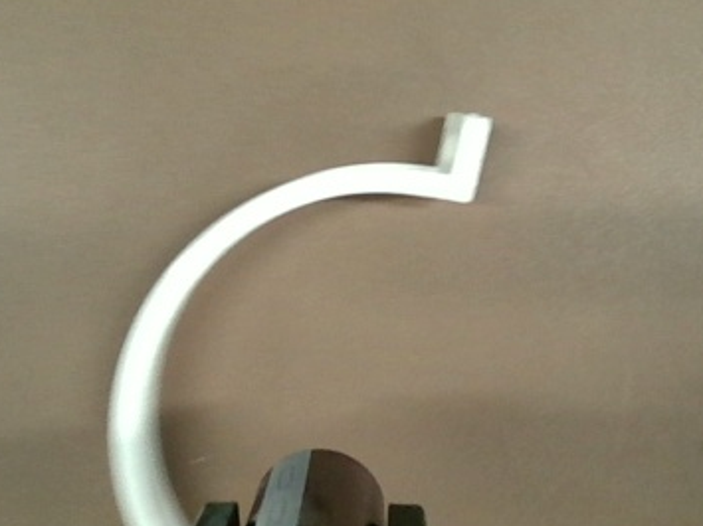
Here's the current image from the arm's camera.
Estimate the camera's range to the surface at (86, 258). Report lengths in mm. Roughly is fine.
approximately 236 millimeters
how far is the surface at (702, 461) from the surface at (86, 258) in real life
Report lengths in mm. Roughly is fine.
approximately 212 millimeters
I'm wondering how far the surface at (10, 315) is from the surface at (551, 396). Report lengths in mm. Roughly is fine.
approximately 173 millimeters
